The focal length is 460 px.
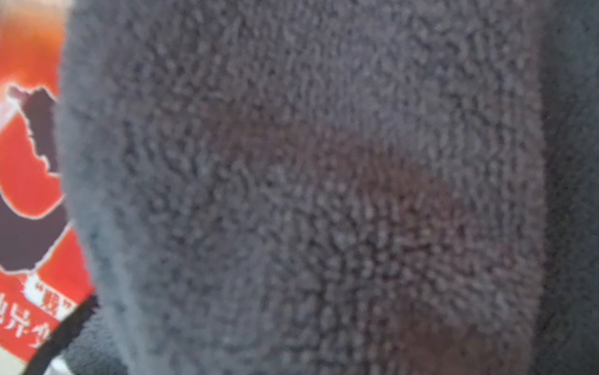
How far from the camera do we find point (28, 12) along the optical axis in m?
0.152

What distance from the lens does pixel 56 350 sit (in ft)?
0.446

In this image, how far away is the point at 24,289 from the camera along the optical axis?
0.152 metres

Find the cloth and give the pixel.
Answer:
(372, 219)

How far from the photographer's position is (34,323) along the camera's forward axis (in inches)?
5.90

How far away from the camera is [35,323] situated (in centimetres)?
15.0

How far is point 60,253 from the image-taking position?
0.481ft
